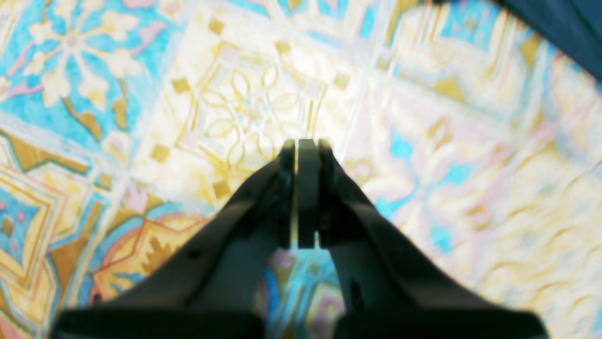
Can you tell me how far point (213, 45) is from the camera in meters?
0.130

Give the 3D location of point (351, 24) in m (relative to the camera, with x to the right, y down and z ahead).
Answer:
(0.025, -0.080, 0.138)

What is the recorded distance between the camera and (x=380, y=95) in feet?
0.446

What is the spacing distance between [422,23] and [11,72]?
0.214 meters

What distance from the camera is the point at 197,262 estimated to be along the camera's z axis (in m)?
0.059

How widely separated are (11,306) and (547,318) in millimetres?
266

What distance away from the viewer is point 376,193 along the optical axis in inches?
5.16

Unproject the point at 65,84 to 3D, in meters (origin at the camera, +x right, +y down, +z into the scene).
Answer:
(-0.117, -0.043, 0.123)

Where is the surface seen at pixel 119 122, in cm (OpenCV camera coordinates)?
(-9.0, -2.4, 12.3)

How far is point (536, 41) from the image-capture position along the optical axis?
146 mm

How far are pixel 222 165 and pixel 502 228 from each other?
0.149 m

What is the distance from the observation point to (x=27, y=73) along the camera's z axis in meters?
0.122

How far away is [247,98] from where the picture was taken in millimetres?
129

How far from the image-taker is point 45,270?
11.7 cm

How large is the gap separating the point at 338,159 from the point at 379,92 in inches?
1.69

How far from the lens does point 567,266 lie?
137 millimetres

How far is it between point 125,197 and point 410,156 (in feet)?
0.468

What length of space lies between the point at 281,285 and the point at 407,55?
0.453ft
